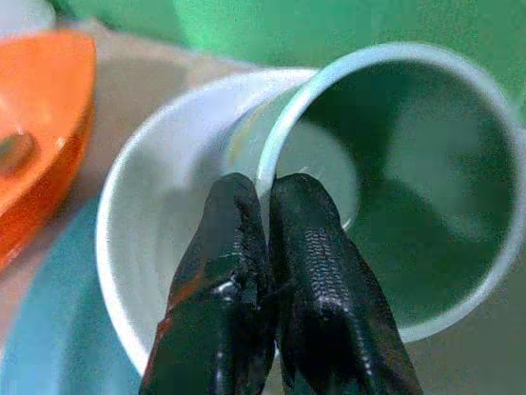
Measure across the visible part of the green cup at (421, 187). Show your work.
True size ~ 6.6 cm
Endpoints: (300, 86), (512, 262)
Size in pixels = sqrt((512 - 300)**2 + (262 - 86)**2) = 276 px
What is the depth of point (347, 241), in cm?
6.7
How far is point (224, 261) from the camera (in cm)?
6.2
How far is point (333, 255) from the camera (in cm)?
6.4
